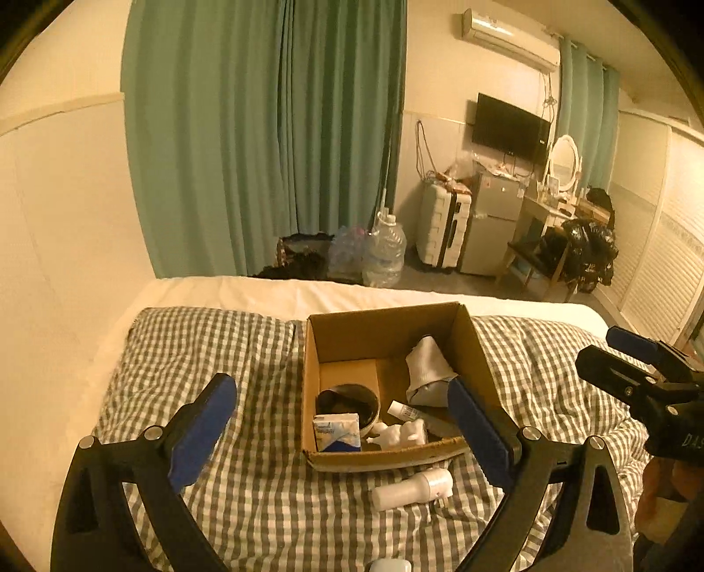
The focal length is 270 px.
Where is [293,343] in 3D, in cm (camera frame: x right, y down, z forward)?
(-8.8, 7.9, 46.8)

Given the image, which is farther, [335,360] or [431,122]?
[431,122]

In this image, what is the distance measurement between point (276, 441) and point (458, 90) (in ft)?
8.05

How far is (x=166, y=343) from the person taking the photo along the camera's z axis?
42.8 cm

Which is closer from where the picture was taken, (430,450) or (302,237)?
(430,450)

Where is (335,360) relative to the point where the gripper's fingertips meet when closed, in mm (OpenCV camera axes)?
(-12, 65, 299)

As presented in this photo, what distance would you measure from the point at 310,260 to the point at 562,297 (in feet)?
6.42

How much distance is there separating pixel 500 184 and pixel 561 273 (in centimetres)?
81.7

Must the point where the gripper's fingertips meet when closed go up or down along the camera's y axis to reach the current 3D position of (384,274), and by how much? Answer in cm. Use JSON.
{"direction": "up", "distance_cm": 19.4}

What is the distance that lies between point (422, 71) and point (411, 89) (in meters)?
0.21

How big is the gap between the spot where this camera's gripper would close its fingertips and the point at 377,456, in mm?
166

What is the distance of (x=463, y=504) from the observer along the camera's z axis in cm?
24.7

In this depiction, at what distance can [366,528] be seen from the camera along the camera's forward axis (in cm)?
23.6

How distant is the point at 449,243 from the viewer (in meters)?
1.93

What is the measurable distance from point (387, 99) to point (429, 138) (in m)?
0.47

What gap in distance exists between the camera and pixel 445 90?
1.58 metres

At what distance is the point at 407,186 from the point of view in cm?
210.9

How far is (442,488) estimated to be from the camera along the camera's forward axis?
0.25 m

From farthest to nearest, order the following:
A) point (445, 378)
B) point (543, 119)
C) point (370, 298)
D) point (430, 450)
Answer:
point (543, 119), point (370, 298), point (445, 378), point (430, 450)

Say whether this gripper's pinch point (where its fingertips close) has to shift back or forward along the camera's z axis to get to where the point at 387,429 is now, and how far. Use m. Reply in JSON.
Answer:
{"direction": "forward", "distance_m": 0.197}

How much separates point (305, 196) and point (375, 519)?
2.15 meters

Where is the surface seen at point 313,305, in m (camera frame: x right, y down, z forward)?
(-0.061, 0.013, 0.555)

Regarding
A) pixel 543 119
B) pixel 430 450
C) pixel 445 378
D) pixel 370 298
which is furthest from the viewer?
pixel 543 119

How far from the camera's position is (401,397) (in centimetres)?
38.2

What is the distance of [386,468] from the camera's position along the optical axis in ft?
0.91

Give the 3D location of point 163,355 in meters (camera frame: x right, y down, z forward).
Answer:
(-0.328, 0.103, 0.407)

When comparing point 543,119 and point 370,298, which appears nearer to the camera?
point 370,298
